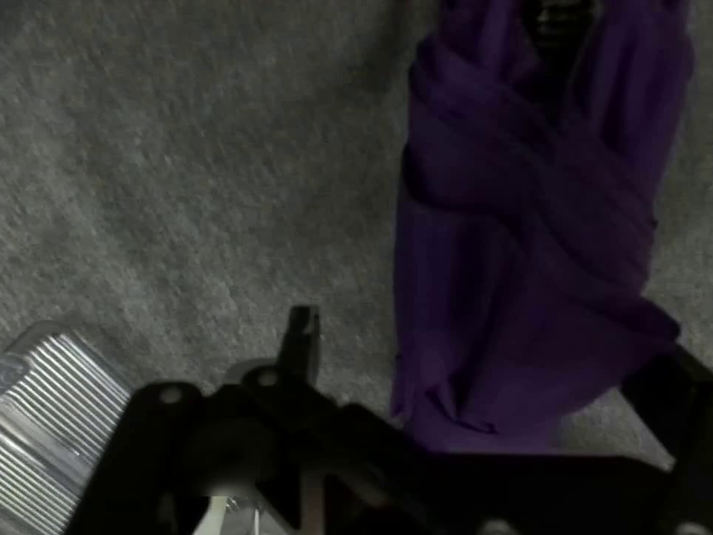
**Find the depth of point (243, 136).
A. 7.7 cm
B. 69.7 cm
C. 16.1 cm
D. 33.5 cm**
C

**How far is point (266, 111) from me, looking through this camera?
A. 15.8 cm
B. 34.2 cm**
A

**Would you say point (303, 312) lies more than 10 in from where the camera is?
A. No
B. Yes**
A

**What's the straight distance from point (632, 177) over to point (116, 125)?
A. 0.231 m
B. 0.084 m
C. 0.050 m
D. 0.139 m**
D

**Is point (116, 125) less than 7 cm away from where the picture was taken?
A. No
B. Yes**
A

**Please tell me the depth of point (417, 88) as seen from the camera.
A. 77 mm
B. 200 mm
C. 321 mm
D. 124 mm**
D

